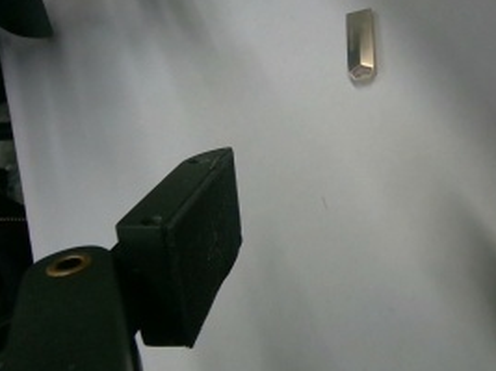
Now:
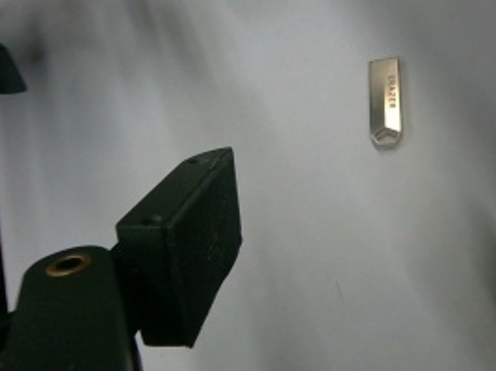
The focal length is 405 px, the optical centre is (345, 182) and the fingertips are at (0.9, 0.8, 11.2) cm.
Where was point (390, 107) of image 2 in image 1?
[365, 49]
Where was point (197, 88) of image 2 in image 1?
[199, 52]
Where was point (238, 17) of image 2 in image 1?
out of view
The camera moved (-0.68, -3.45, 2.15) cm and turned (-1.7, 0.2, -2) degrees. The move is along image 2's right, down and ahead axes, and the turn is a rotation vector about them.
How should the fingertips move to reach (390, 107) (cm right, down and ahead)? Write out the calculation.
In image 1: (365, 49)
Lens distortion: small
Corrected for the turn = (365, 49) rotated by (1.7, -0.2, 2) degrees = (369, 36)
Disparity in y = 36 - 107 = -71 px
Pixels from centre = 36 - 182 = -146 px
Depth = (focal length * move down - pixels from centre * move ahead) / disparity = (405 * (-3.45) - (-146) * 2.15) / (-71) = (-1397.25 - (-313.9)) / (-71) = -1083.35 / (-71) = 15.3 cm
Right of the camera = (x - centre x) * depth / focal length = (390 - 345) * 15.3 / 405 = 1.7 cm
Down from the camera = (y - centre y) * depth / focal length = (107 - 182) * 15.3 / 405 = -2.8 cm
Offset = (right, down, depth) - fingertips = (1.7, -2.8, 15.3) - (0.9, 0.8, 11.2) = (0.8, -3.6, 4.1) cm
Between the fingers? no
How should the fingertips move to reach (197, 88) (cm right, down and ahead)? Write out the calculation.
In image 1: (199, 52)
Lens distortion: small
Corrected for the turn = (199, 52) rotated by (1.7, -0.2, 2) degrees = (201, 33)
Disparity in y = 33 - 88 = -55 px
Pixels from centre = 33 - 182 = -149 px
Depth = (focal length * move down - pixels from centre * move ahead) / disparity = (405 * (-3.45) - (-149) * 2.15) / (-55) = (-1397.25 - (-320.35)) / (-55) = -1076.9 / (-55) = 19.6 cm
Right of the camera = (x - centre x) * depth / focal length = (197 - 345) * 19.6 / 405 = -7.2 cm
Down from the camera = (y - centre y) * depth / focal length = (88 - 182) * 19.6 / 405 = -4.5 cm
Offset = (right, down, depth) - fingertips = (-7.2, -4.5, 19.6) - (0.9, 0.8, 11.2) = (-8.1, -5.3, 8.4) cm
Between the fingers? no
